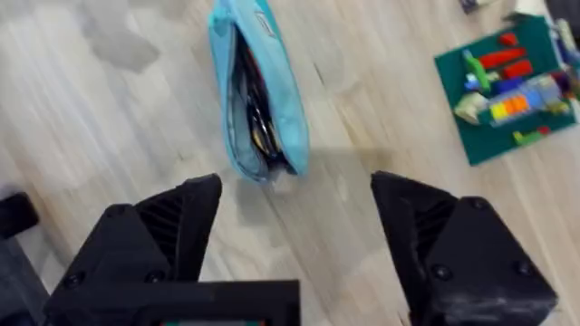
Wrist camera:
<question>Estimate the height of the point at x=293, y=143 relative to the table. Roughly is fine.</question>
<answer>8 cm.</answer>
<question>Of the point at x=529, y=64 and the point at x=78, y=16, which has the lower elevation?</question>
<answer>The point at x=78, y=16.</answer>
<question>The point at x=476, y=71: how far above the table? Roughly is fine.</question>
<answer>3 cm.</answer>
